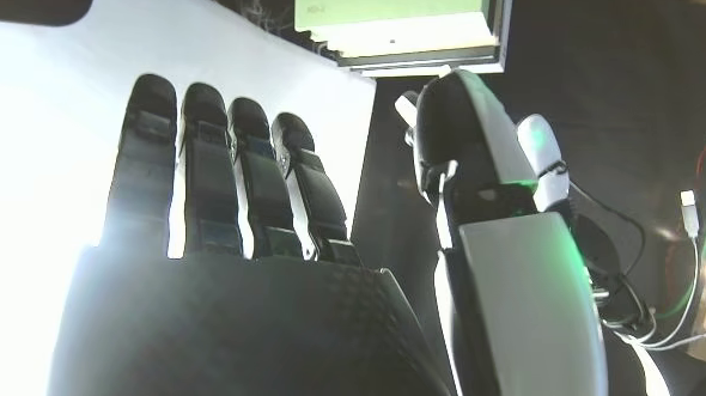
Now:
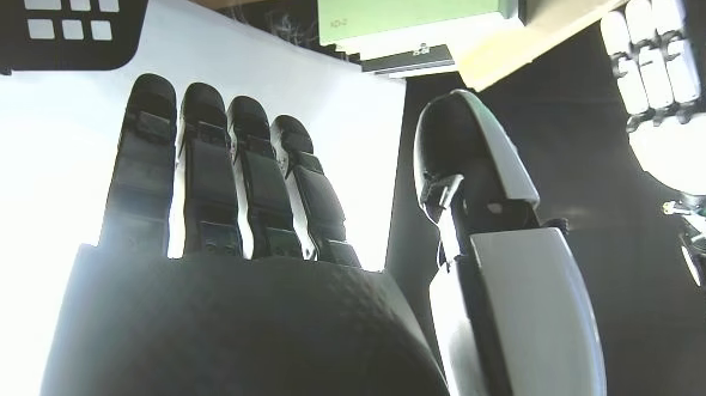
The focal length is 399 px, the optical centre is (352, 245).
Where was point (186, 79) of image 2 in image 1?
[144, 52]
